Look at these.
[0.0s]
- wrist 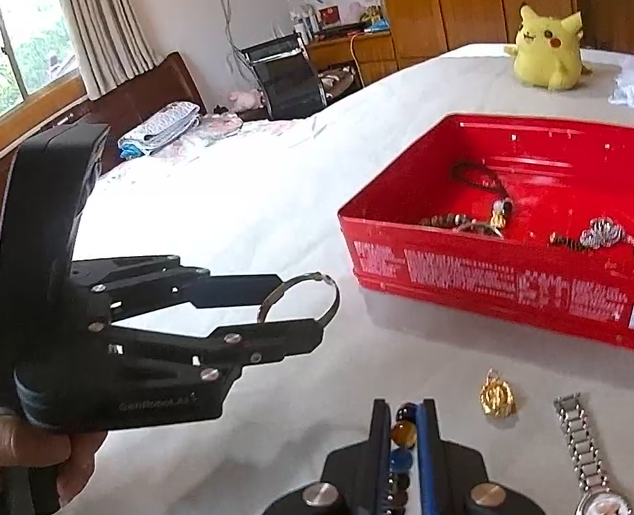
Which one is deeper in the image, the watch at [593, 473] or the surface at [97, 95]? the surface at [97, 95]
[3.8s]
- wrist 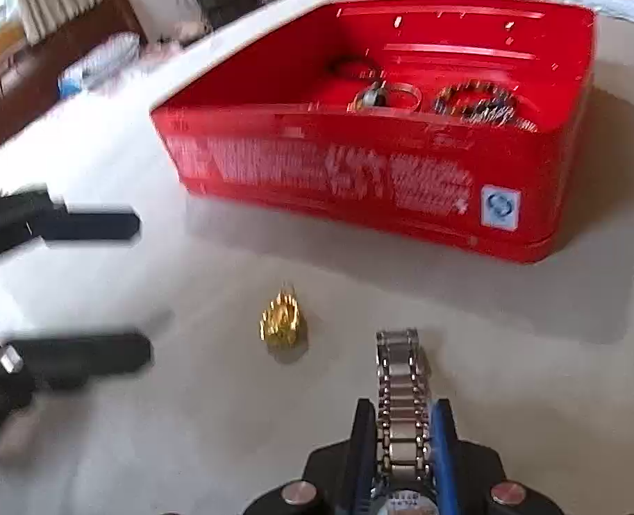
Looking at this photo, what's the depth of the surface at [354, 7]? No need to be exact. around 36 centimetres
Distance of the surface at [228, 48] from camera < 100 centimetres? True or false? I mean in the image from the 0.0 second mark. false
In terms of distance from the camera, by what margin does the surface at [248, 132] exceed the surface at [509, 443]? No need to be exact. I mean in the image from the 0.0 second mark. around 197 centimetres
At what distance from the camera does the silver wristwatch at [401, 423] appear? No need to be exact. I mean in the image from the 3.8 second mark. around 11 centimetres
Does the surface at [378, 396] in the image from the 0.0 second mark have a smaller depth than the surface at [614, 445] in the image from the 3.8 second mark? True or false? false
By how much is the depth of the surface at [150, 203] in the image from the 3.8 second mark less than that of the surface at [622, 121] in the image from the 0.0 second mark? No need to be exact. 18 centimetres
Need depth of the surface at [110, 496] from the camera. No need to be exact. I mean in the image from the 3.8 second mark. around 15 centimetres
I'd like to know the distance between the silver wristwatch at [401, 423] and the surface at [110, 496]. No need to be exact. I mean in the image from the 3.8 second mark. around 14 centimetres
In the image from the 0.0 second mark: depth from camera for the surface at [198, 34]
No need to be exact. around 268 centimetres
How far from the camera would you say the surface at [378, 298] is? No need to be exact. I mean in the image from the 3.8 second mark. around 18 centimetres
